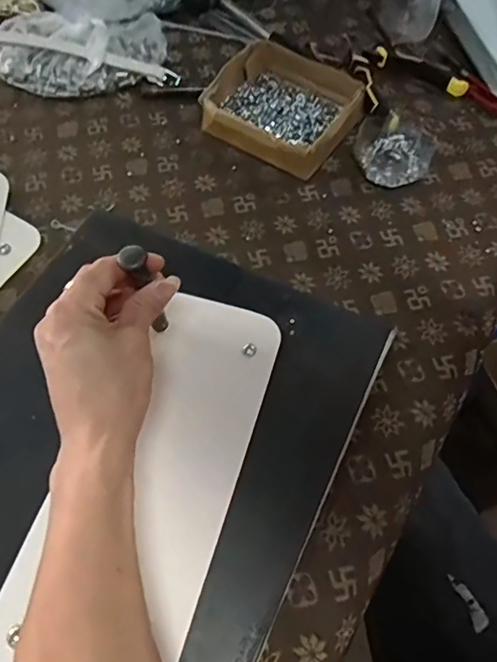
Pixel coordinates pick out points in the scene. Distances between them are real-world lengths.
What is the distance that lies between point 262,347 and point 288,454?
3.50 inches

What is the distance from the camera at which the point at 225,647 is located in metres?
0.324

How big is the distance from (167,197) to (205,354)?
0.179 metres

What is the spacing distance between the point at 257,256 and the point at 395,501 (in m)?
0.238

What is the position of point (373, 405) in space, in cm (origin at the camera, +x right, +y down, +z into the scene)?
(9.8, 5.9, 41.0)

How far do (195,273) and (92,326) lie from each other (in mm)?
149

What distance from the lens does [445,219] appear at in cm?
50.2

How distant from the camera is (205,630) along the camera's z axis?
32.8 centimetres

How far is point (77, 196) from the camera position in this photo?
1.651 ft

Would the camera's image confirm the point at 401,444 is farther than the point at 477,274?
No

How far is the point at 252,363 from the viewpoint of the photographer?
1.357 feet

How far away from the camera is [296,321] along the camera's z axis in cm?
43.9

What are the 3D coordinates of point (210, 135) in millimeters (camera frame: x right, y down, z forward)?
(-39, -202, 537)

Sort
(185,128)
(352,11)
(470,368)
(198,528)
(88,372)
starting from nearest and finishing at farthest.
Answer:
(88,372)
(198,528)
(470,368)
(185,128)
(352,11)

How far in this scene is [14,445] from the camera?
37.9 cm

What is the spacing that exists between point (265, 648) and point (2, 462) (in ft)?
0.723

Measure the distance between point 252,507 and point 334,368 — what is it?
0.128 metres

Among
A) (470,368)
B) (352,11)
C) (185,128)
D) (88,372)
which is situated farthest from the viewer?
(352,11)

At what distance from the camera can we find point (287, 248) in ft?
1.578

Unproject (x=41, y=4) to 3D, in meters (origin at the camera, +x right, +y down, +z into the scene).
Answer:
(-0.247, -0.390, 0.620)

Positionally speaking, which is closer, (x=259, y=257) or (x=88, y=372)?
(x=88, y=372)

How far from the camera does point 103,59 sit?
0.561 m

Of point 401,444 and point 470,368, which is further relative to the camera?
point 470,368
